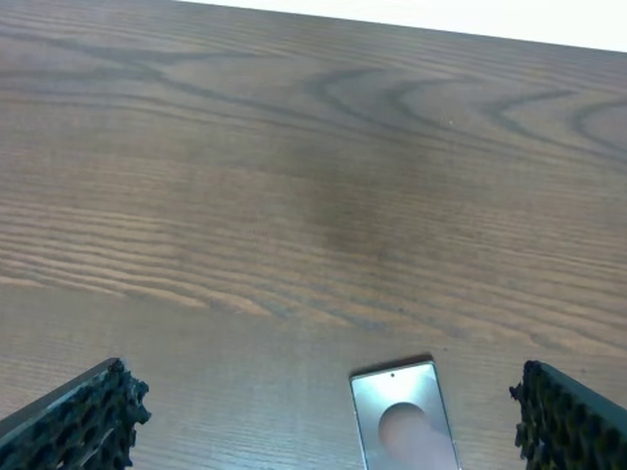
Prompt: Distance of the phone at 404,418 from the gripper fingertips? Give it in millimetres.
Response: approx 299 millimetres

